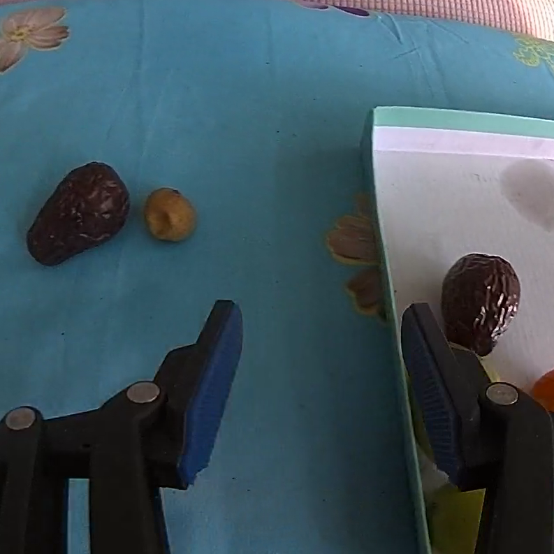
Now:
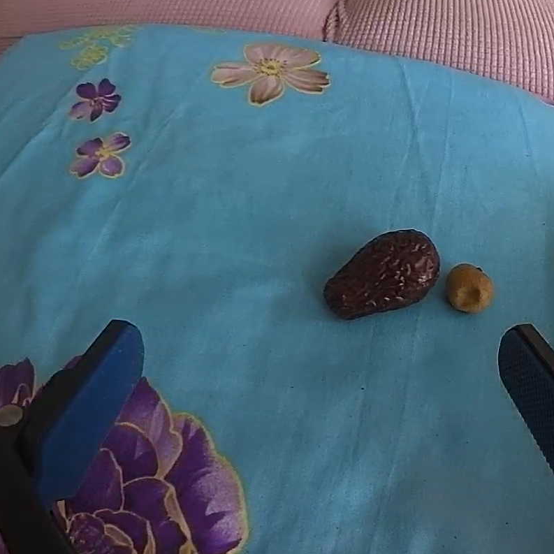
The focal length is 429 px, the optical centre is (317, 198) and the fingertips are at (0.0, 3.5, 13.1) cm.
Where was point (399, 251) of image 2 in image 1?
[75, 186]
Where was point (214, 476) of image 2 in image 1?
out of view
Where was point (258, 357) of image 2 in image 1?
out of view
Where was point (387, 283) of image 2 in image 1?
[66, 222]
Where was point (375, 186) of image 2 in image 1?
[89, 126]
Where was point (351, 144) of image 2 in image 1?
[74, 90]
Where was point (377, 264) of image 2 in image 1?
[58, 204]
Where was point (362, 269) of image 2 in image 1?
[49, 211]
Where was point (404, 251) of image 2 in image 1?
[79, 186]
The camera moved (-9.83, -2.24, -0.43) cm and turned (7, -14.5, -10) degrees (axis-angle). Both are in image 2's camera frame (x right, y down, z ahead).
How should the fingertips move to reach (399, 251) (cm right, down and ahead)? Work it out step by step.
Match in image 1: (75, 186)
Lens distortion: too large to triangulate
Depth: about 19.4 cm
Right of the camera = (x - centre x) * depth / focal length = (399 - 317) * 19.4 / 429 = 3.7 cm
Down from the camera = (y - centre y) * depth / focal length = (251 - 198) * 19.4 / 429 = 2.4 cm
Offset = (right, down, depth) - fingertips = (3.7, 2.4, 19.4) - (0.0, 3.5, 13.1) = (3.7, -1.1, 6.3) cm
Between the fingers? no
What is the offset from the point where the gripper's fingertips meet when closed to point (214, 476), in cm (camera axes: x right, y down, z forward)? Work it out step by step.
Match in image 1: out of view, so can't triangulate
Depth: about 14.5 cm
Right of the camera: about -4.2 cm
Down from the camera: about 11.3 cm
Offset = (right, down, depth) - fingertips = (-4.2, 11.3, 14.5) - (0.0, 3.5, 13.1) = (-4.2, 7.8, 1.4) cm
Between the fingers? no
